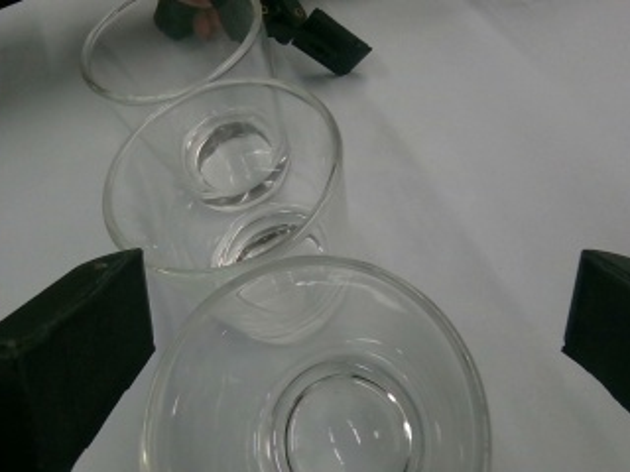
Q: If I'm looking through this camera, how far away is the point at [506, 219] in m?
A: 0.193 metres.
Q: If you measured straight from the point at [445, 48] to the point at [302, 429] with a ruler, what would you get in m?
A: 0.223 metres.
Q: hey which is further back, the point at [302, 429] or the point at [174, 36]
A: The point at [174, 36].
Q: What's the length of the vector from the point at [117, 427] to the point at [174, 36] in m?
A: 0.244 metres.
